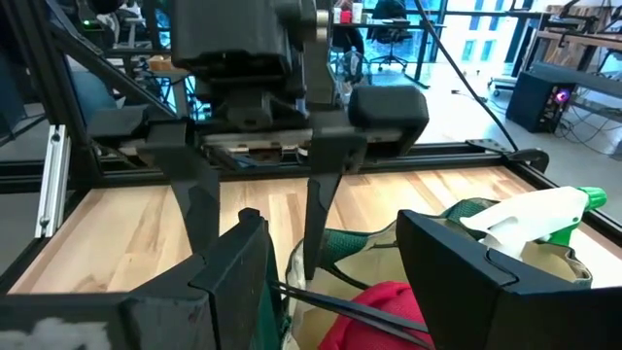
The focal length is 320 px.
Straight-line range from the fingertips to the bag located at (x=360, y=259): 10.9cm.
